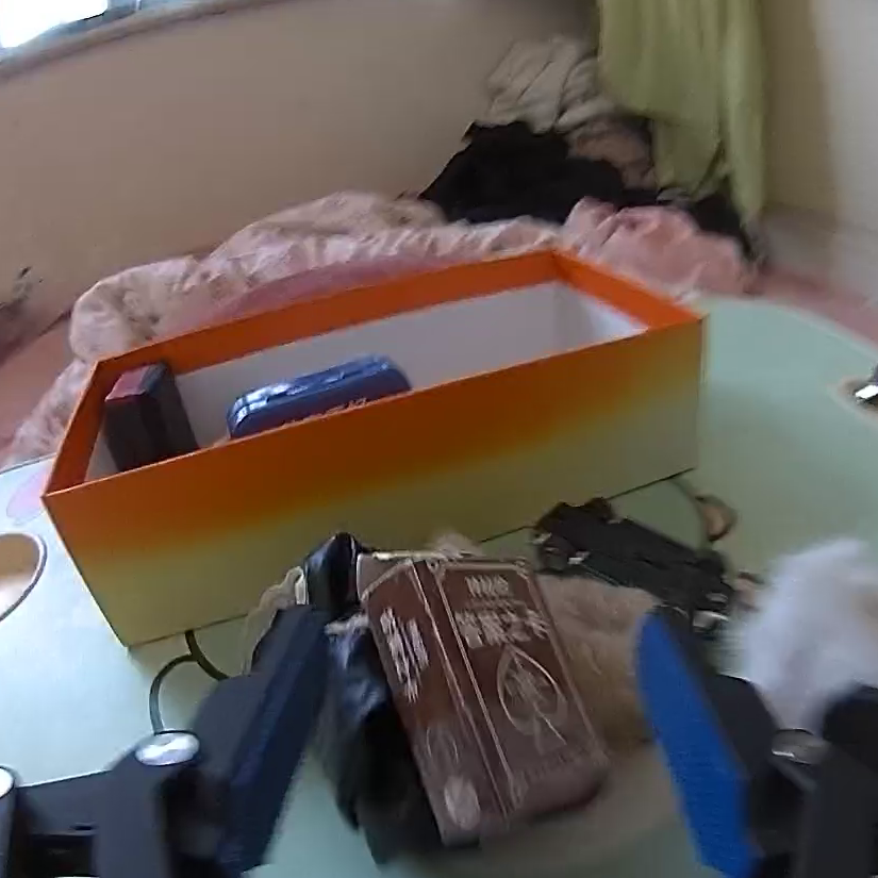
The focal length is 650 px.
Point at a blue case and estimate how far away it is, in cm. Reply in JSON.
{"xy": [373, 377], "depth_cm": 21.9}
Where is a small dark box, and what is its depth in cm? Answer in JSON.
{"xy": [148, 425], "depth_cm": 24.9}
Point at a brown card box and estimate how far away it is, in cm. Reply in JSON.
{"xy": [491, 708], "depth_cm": 12.3}
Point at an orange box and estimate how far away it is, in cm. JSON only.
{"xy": [556, 377], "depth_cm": 21.7}
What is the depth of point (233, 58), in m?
1.074
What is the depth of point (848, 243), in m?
0.941
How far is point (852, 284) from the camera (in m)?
0.964
